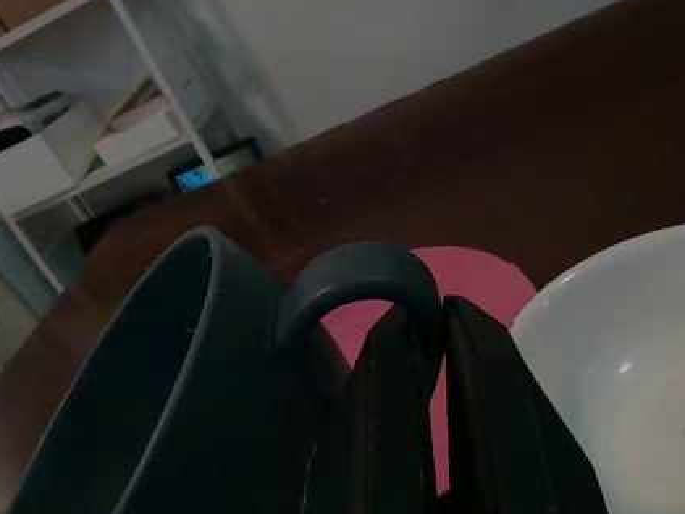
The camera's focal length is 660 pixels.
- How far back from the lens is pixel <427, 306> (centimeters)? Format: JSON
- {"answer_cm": 10.1}
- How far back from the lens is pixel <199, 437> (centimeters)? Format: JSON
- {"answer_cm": 9.3}
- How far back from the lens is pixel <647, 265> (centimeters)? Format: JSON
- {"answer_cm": 28.5}
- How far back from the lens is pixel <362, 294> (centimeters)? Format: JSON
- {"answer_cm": 10.3}
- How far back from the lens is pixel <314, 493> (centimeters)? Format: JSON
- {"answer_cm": 7.3}
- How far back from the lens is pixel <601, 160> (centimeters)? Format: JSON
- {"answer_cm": 44.4}
